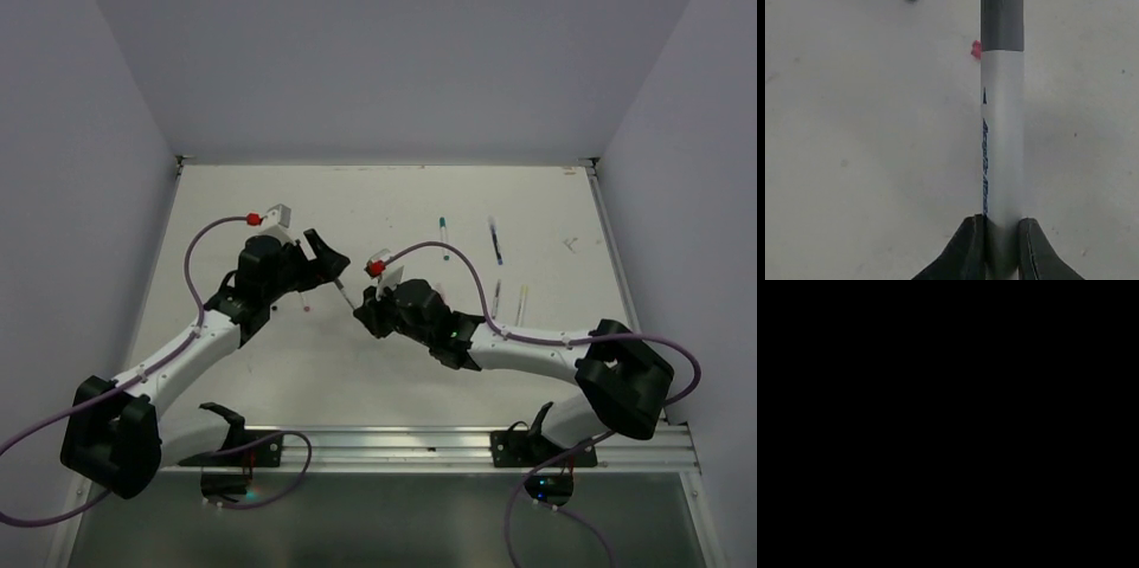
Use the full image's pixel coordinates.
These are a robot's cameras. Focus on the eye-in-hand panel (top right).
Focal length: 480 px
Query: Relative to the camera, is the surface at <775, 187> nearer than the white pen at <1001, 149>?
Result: no
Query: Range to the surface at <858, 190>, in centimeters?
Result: 30.6 centimeters
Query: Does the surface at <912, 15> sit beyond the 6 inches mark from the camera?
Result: yes
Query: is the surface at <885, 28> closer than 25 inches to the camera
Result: yes
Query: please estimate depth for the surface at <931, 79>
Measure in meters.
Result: 0.313 meters
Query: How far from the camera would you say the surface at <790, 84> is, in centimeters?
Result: 35.2 centimeters
